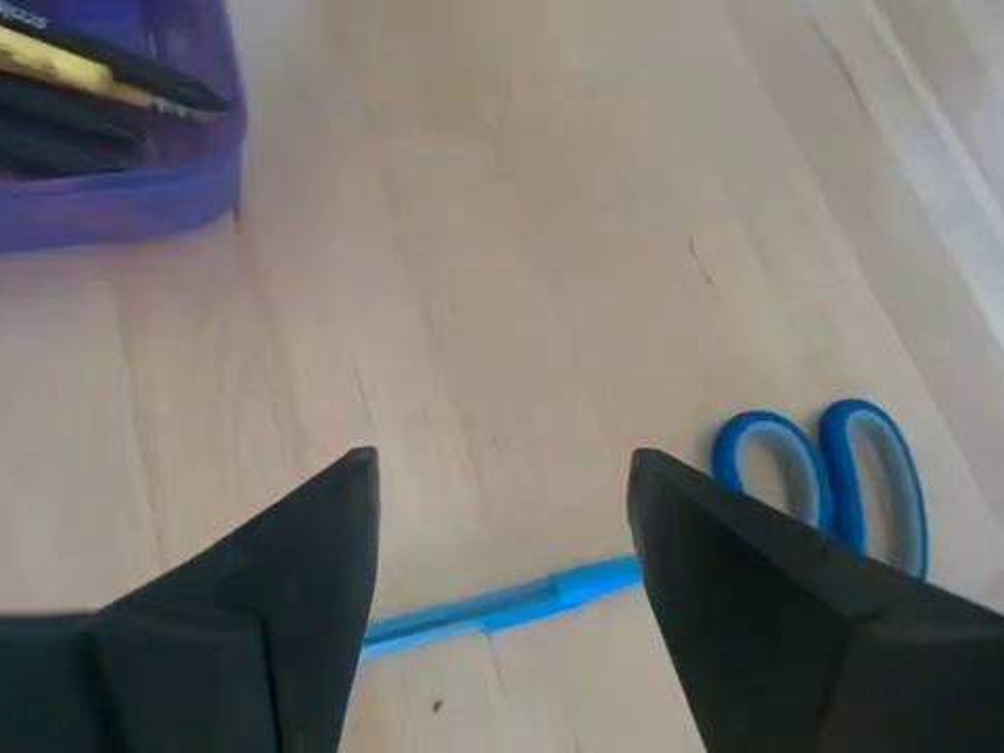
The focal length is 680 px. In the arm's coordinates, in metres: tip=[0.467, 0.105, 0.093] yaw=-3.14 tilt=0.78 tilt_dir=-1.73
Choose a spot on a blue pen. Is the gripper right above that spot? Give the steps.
Blue pen: pixel (490, 607)
Where the gripper would land: (424, 570)
Gap right in the image ≈ 0.020 m
Gap up in the image ≈ -0.010 m
Image right, in the arm's axes = (cos(yaw), sin(yaw)) = (cos(-3.14), sin(-3.14)) = (-1.000, -0.002)
Image up, in the arm's axes = (-sin(yaw), cos(yaw)) = (0.002, -1.000)
Move = gap right × image right + gap up × image up = 0.020 × (-1.000, -0.002) + (-0.010) × (0.002, -1.000) = (-0.020, 0.010) m
Goal = tip + move = (0.467, 0.105) + (-0.020, 0.010) = (0.447, 0.115) m
Length of the move = √((-0.020)² + 0.010²) = 0.022 m
Lined up (within 0.02 m)? 0.022 ≥ 0.02, so no
